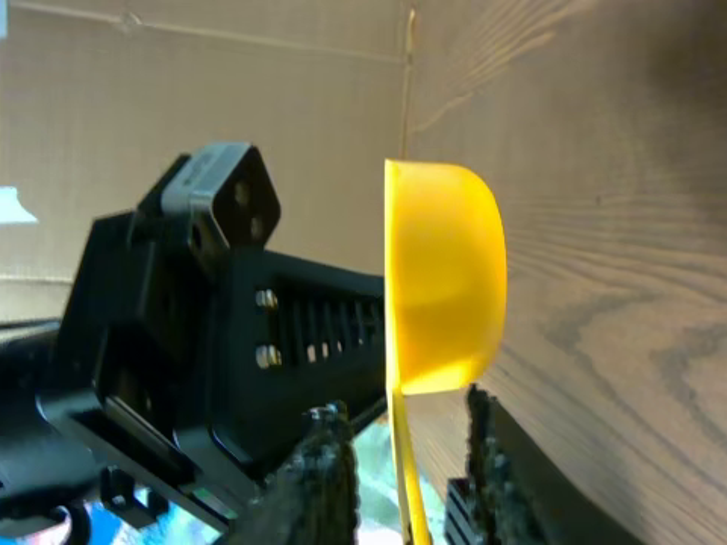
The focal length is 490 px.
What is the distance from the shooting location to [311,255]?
0.787 m

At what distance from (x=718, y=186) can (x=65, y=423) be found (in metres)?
0.253

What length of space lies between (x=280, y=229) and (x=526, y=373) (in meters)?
0.500

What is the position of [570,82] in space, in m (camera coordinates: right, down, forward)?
(0.144, -0.132, 0.332)

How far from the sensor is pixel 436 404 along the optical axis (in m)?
0.573

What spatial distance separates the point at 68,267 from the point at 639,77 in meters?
0.752

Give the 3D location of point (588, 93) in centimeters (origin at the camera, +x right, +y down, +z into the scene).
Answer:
(14.6, -11.7, 30.9)

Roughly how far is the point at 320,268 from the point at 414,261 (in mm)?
61

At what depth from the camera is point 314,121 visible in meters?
0.776

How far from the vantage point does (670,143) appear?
23.8cm

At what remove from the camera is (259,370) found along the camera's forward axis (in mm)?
130

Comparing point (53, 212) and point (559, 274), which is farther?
point (53, 212)

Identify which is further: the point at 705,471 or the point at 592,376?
the point at 592,376

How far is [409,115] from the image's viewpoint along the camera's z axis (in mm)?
779

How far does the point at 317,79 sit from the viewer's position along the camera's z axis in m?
0.773

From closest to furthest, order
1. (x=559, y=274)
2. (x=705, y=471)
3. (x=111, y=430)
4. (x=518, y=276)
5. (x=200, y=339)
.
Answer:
(x=111, y=430) < (x=200, y=339) < (x=705, y=471) < (x=559, y=274) < (x=518, y=276)

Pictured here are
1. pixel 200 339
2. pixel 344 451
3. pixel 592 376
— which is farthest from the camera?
pixel 592 376

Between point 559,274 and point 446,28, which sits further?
point 446,28

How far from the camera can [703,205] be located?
21.6 centimetres

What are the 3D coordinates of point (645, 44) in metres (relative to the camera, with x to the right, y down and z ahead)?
(0.156, -0.126, 0.259)

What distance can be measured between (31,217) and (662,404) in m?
0.796

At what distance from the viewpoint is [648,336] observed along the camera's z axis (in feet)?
0.803

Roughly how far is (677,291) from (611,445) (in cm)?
9.9
